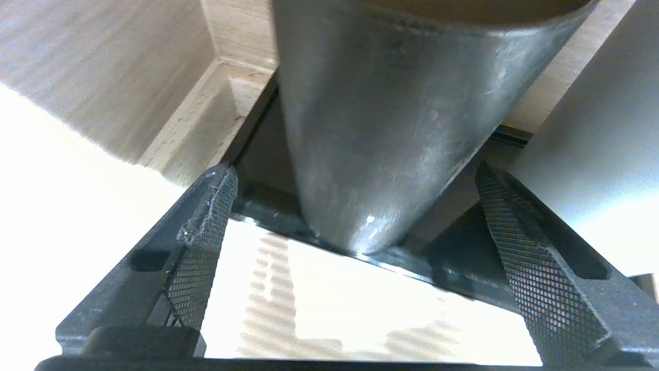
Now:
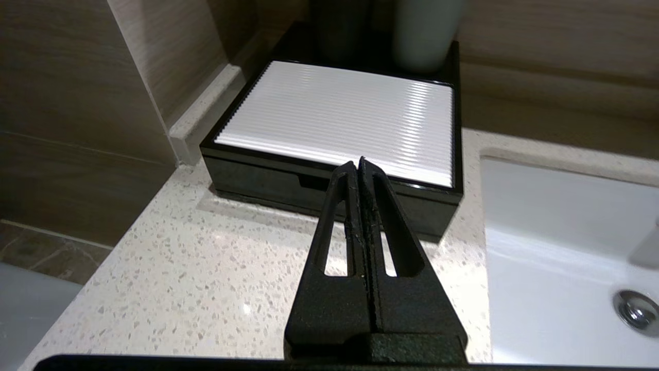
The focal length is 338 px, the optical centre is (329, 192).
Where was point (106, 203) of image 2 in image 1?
out of view
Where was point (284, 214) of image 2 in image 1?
out of view
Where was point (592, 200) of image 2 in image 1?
out of view
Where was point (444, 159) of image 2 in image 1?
out of view
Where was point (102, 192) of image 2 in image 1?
out of view
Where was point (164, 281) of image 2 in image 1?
out of view
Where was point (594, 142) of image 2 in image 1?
out of view
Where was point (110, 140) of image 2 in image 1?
out of view
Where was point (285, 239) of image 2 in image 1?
out of view
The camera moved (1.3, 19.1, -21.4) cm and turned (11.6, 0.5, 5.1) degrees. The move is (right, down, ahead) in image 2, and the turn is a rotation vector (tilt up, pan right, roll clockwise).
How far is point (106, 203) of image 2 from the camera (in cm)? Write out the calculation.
Same point in image 1: out of view, so can't triangulate
Depth by eye ≈ 46.2 cm
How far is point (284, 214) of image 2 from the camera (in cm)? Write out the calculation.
Same point in image 1: out of view, so can't triangulate
Depth by eye ≈ 31.5 cm
